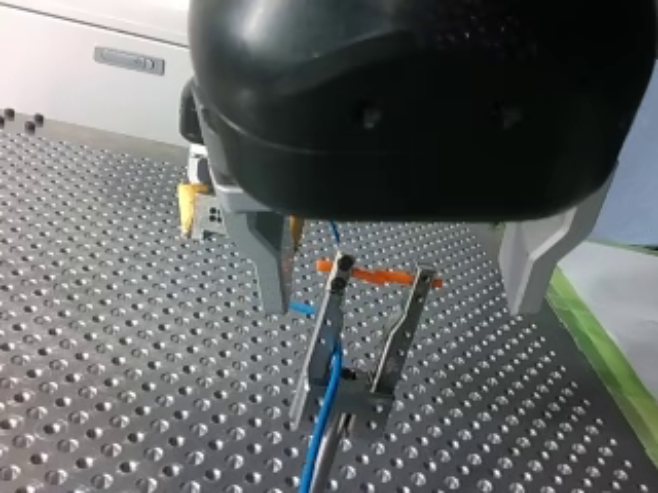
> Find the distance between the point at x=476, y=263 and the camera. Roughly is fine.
The point at x=476, y=263 is at a depth of 63 cm.
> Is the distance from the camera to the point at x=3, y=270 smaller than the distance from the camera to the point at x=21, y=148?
Yep
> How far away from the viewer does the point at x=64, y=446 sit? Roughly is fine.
The z-distance from the camera to the point at x=64, y=446 is 31 cm.
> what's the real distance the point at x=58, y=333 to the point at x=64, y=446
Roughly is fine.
The vector from the point at x=58, y=333 to the point at x=64, y=446 has a length of 10 cm.
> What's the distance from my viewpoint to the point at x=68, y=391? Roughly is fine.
Along the camera's viewing axis, the point at x=68, y=391 is 34 cm out.
